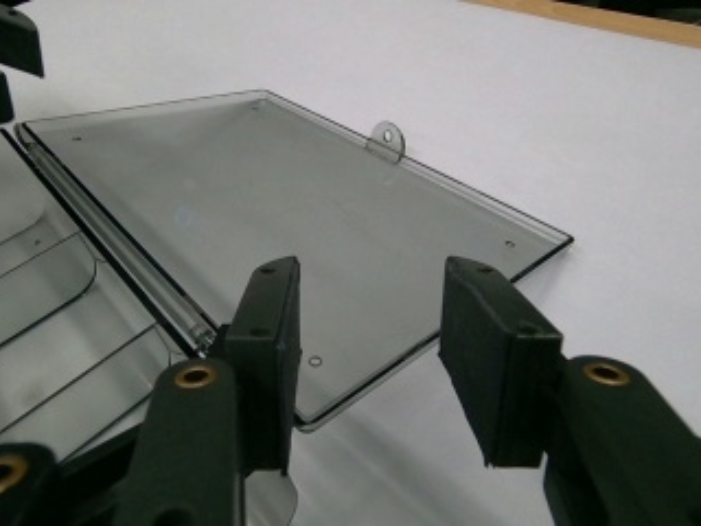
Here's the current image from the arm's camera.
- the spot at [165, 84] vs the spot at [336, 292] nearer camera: the spot at [336, 292]
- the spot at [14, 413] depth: 5.7 inches
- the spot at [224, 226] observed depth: 7.5 inches
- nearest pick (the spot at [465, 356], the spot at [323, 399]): the spot at [465, 356]
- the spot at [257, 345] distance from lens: 2.7 inches
